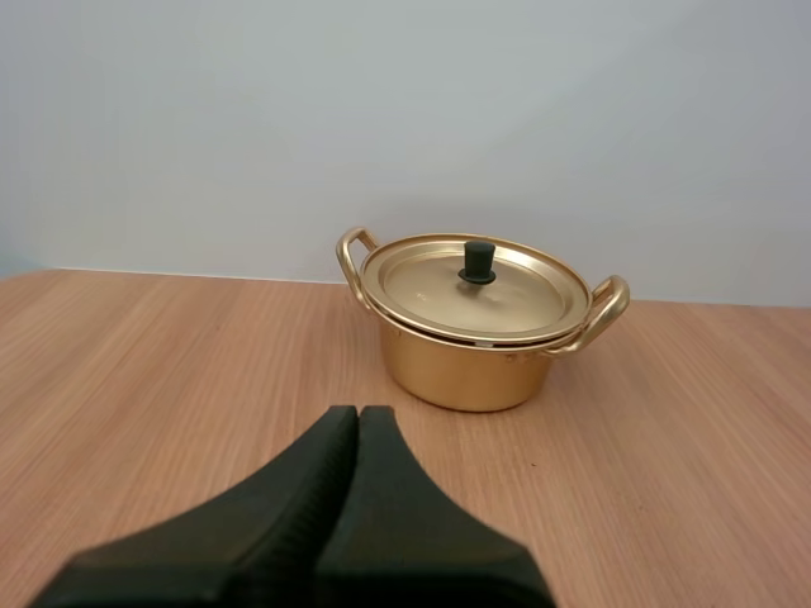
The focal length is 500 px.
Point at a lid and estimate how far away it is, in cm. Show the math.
Pixel: (469, 288)
Opposite edges: (363, 269), (589, 308)
Span in pixels = √((589 - 363)² + (308 - 269)²) = 229 px
True span ≈ 16.0 cm
Depth = focal length · true span / span in pixels = 500 · 16.0 / 229 = 34.9 cm
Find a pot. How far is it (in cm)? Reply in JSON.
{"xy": [477, 313], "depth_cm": 32.0}
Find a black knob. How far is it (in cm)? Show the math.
Pixel: (479, 252)
Opposite edges: (477, 241), (477, 284)
Span in pixels = 284 - 241 = 43 px
True span ≈ 3.0 cm
Depth = focal length · true span / span in pixels = 500 · 3.0 / 43 = 34.9 cm
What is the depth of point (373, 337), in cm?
41.8
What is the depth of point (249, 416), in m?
0.324
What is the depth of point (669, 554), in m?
0.256
